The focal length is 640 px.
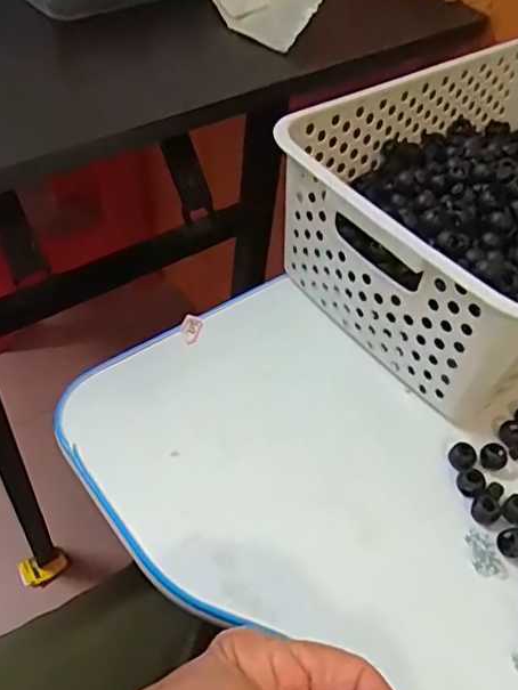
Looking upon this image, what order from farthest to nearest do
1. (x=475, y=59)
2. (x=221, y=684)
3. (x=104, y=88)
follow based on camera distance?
(x=104, y=88), (x=475, y=59), (x=221, y=684)

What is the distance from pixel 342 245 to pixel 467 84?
7.90 inches

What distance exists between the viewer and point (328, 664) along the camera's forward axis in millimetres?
225

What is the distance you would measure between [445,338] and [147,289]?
0.56 meters

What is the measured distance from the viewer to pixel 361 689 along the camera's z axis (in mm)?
220

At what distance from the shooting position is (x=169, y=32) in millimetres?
537

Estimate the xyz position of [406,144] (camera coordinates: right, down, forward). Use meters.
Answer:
(0.109, -0.148, 0.472)

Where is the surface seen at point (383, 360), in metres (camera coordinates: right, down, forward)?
(0.078, 0.010, 0.401)

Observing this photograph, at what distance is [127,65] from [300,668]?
0.53 metres

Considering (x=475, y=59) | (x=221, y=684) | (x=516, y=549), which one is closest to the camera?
(x=221, y=684)

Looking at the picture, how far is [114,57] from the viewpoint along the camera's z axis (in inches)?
22.77

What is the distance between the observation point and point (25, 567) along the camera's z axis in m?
0.95

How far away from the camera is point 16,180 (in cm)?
36.7

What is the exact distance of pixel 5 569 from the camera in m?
1.18

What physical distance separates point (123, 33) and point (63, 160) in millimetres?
224

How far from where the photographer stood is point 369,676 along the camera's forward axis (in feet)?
0.73

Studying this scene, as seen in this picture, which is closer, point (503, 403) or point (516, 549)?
point (516, 549)

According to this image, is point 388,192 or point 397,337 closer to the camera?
point 397,337

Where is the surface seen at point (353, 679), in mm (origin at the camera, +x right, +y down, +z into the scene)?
(33, 116, 222)

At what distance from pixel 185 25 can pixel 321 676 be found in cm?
49.2

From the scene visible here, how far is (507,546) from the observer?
1.101ft

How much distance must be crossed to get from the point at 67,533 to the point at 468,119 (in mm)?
795

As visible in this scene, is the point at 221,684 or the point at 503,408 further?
the point at 503,408
